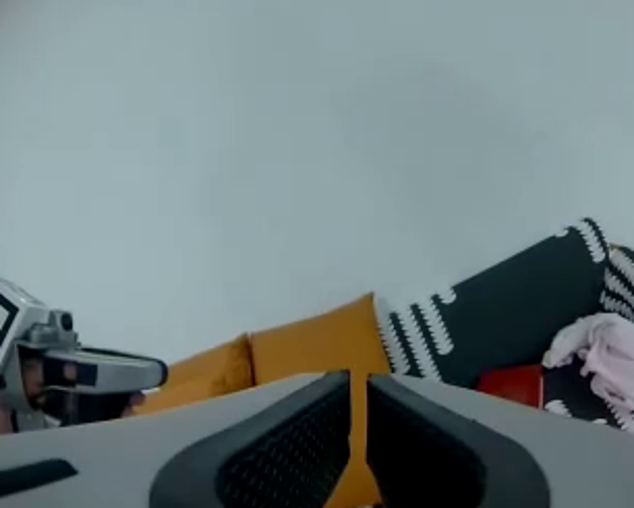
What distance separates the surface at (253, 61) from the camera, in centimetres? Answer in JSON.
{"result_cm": 78.4}
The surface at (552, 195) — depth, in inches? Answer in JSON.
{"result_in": 29.2}
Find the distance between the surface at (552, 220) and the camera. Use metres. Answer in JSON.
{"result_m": 0.756}
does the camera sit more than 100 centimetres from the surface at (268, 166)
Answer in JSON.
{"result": false}
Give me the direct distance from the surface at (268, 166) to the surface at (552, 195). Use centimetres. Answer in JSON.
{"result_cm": 81.2}
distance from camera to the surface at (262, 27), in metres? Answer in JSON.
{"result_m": 0.760}
